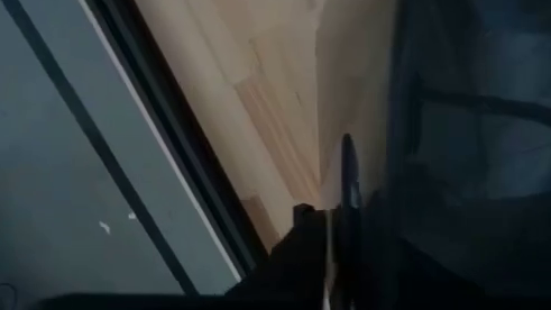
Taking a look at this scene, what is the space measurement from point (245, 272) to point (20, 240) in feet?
5.972

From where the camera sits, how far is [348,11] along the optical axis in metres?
0.195

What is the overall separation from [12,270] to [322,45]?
6.866 feet

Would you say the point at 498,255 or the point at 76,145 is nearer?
the point at 498,255

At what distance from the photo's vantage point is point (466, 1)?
176mm

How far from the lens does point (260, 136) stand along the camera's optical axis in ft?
0.790

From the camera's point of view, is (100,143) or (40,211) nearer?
(100,143)

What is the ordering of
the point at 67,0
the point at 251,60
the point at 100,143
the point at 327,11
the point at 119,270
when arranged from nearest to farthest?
the point at 327,11 < the point at 251,60 < the point at 67,0 < the point at 100,143 < the point at 119,270

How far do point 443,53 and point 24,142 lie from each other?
5.479 feet

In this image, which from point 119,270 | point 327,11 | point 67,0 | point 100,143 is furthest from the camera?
point 119,270

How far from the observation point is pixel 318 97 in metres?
0.219

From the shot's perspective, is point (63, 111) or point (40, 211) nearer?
point (63, 111)

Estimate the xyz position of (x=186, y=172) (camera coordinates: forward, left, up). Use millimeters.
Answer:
(259, 61, -12)

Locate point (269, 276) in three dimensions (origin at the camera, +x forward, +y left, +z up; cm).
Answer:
(6.3, 0.1, -2.1)

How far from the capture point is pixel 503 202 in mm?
203

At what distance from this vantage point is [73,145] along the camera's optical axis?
1.414 metres

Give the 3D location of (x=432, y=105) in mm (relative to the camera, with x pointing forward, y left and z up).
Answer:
(196, -88, 28)

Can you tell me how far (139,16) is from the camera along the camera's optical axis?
23.9 cm

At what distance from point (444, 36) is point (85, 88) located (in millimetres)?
1357

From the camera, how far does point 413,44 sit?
189mm

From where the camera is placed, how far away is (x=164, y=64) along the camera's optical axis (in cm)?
24.5

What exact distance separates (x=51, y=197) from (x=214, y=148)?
1.555m

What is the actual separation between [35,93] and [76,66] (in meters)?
0.230
